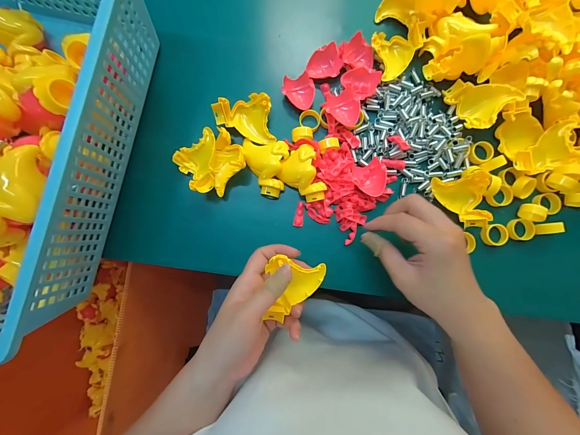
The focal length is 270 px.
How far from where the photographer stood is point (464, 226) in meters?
0.319

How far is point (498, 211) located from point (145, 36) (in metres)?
0.466

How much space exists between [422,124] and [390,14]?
0.495 ft

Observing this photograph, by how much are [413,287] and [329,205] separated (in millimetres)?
128

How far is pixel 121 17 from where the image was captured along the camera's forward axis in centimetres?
26.1

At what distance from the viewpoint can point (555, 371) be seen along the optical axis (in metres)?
0.455

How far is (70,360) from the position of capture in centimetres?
80.5

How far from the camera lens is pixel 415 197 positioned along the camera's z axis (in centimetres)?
26.3

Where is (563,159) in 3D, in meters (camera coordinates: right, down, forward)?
(0.317, -0.067, 0.313)

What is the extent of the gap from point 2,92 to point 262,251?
0.945 ft

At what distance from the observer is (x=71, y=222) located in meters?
0.263

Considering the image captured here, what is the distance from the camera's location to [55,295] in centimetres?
26.1

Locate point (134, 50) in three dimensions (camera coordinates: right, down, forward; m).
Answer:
(-0.170, -0.183, 0.297)

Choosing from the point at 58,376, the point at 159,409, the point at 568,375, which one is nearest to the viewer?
the point at 159,409

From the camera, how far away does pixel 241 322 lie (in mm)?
234

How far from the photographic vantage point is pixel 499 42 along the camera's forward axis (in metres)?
0.302

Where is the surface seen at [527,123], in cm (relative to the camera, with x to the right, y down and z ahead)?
(28.1, -11.0, 31.9)

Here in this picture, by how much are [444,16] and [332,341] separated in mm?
429

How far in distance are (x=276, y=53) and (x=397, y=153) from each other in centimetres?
49.6

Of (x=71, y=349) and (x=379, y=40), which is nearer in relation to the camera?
(x=379, y=40)

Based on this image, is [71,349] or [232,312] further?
[71,349]

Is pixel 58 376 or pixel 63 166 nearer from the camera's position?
pixel 63 166

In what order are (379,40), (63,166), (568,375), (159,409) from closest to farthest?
(63,166), (159,409), (379,40), (568,375)
